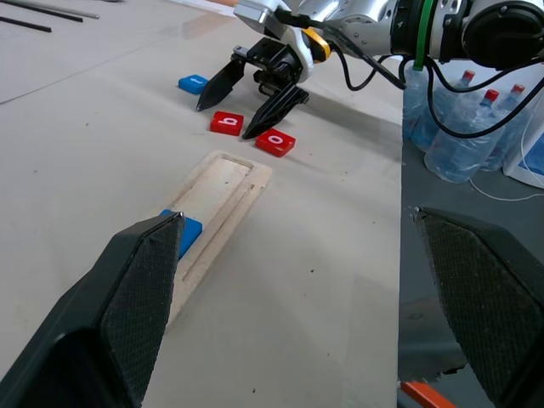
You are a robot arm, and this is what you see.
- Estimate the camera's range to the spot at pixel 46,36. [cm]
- 44 cm
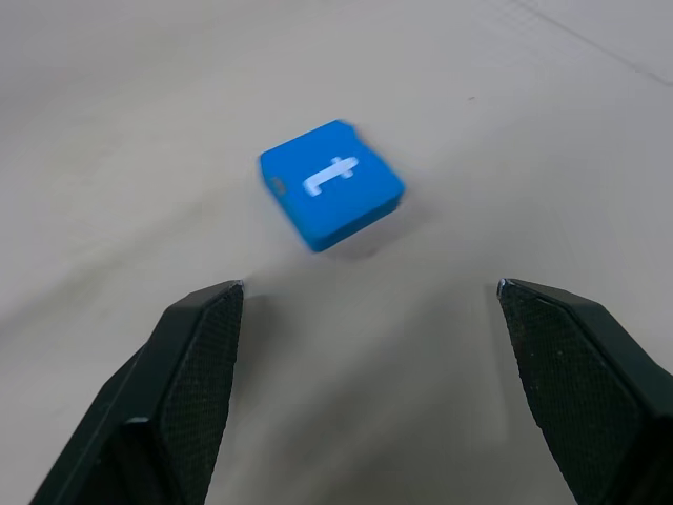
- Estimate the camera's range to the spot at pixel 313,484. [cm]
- 8 cm
